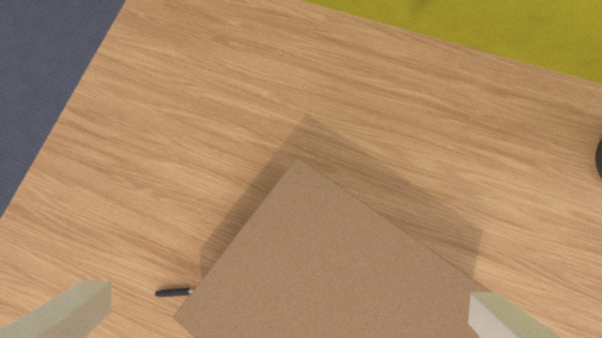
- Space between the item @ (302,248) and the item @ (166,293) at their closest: 0.013 m
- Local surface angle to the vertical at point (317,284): 90 degrees
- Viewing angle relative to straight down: 16 degrees
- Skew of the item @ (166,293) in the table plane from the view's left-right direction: 4 degrees
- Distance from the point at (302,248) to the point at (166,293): 0.173 m
